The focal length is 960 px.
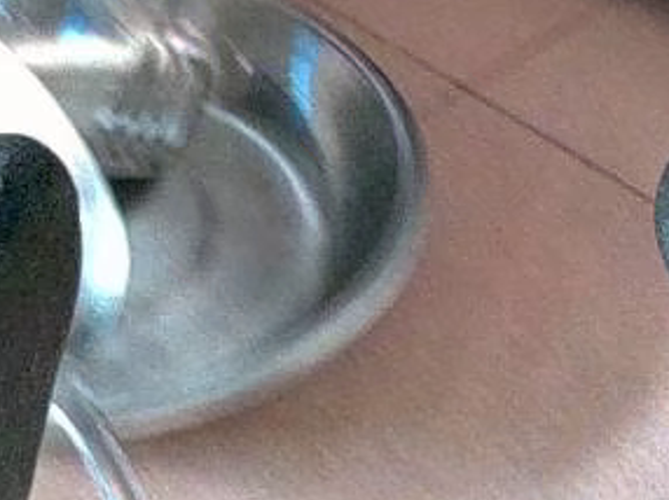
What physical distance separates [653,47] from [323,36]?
0.490 ft

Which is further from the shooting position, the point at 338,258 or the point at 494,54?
the point at 494,54

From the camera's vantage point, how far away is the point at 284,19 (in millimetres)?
250

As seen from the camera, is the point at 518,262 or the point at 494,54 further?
the point at 494,54

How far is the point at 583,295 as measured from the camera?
24.4 cm

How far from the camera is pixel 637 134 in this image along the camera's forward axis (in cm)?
29.7

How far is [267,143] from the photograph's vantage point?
0.248m

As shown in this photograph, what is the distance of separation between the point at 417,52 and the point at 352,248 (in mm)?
117

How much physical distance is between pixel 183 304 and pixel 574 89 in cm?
15.9

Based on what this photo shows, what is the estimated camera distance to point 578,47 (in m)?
0.327

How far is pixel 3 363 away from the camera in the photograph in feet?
0.257

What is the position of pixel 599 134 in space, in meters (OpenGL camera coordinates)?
(0.083, 0.037, -0.294)

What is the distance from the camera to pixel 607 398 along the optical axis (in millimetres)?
222

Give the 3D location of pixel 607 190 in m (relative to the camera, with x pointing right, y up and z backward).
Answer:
(0.079, 0.018, -0.275)

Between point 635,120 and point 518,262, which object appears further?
point 635,120

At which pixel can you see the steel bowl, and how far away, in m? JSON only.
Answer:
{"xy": [270, 171], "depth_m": 0.245}

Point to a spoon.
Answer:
(90, 213)

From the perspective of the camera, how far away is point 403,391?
21.4 cm

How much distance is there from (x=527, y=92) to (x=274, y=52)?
9.6cm
